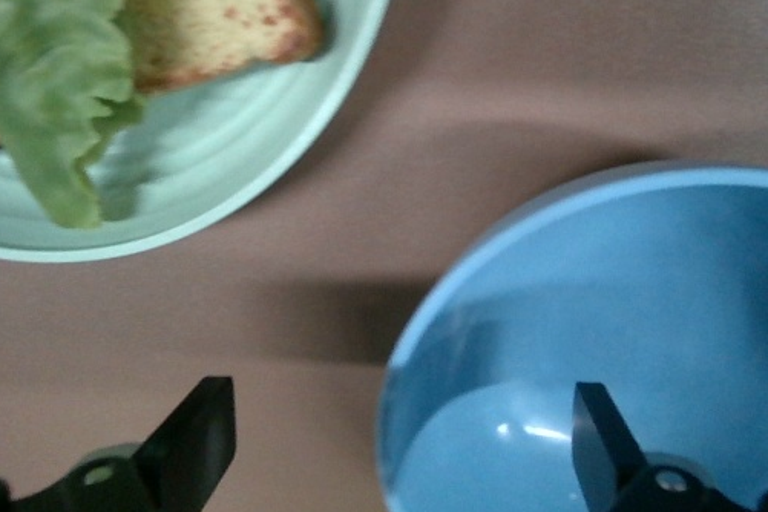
**In the wrist camera image, what side-to-side and up-down translation aligns the tool tip with the blue bowl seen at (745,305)?**
Correction is 9.4 centimeters to the right and 3.1 centimeters up.

